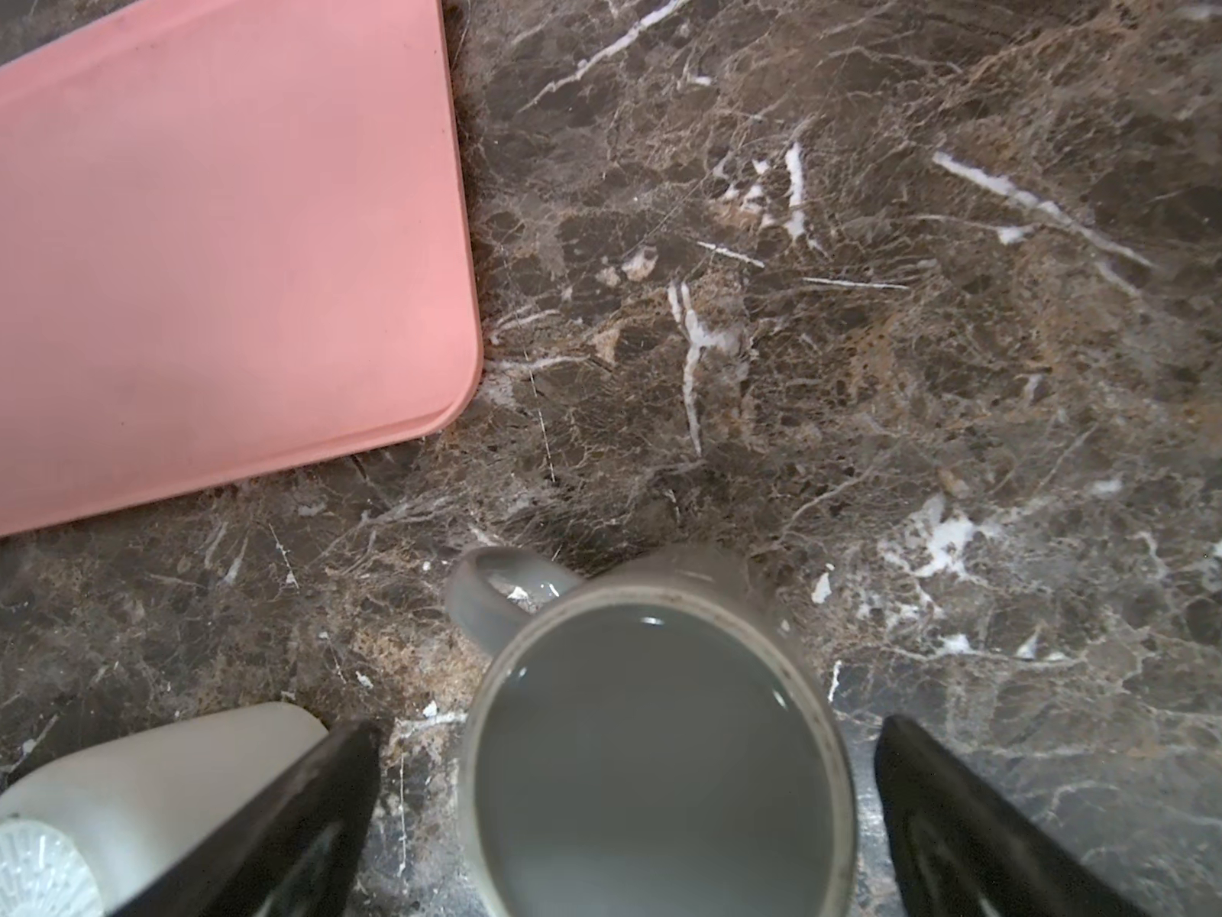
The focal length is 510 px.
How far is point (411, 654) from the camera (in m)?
0.23
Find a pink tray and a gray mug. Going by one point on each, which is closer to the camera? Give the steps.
Pink tray: at (185, 300), depth ~ 27.6 cm
Gray mug: at (658, 794), depth ~ 9.7 cm
Compare the depths: 9.7 < 27.6
Closer: gray mug
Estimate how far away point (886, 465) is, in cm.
19.6
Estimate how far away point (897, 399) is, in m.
0.20
